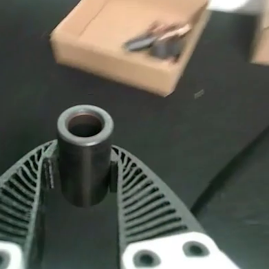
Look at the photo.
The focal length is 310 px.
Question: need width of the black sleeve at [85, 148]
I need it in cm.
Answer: Maybe 1.9 cm.

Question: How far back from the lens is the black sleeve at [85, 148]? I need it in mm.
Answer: Close to 103 mm.

